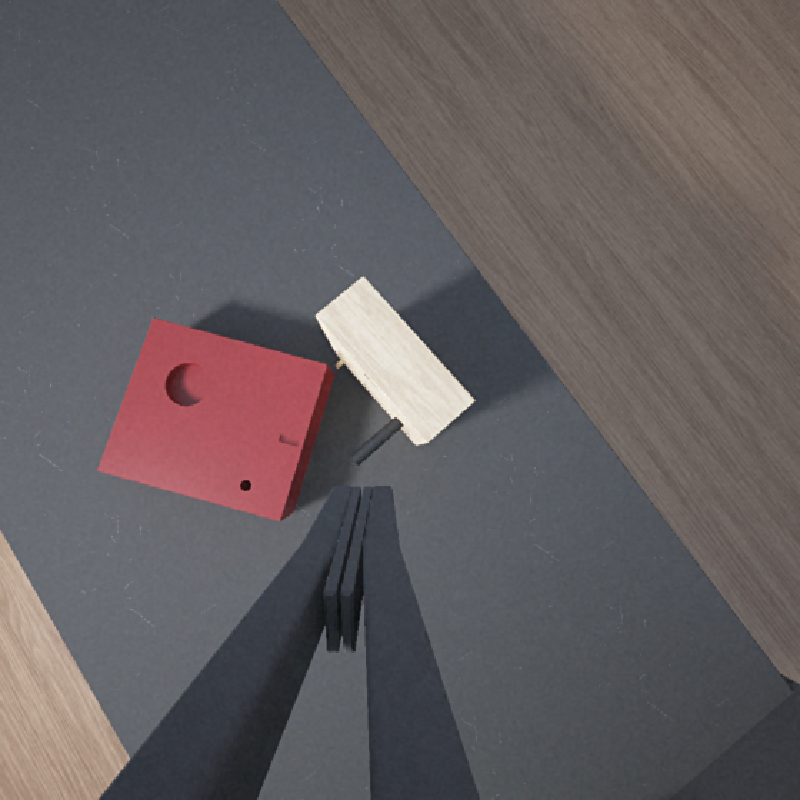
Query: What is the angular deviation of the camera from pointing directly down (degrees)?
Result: about 7°
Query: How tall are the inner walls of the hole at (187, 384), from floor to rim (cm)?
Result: about 1.2 centimeters
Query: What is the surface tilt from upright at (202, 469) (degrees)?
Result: about 90°
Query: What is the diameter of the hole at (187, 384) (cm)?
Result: about 4.5 centimeters
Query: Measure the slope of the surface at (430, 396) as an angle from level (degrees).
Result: about 0°
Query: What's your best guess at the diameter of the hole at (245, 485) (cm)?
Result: about 1.1 centimeters
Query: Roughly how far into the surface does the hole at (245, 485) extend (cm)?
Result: about 1.6 centimeters
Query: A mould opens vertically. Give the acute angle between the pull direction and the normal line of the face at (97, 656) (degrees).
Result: about 0°
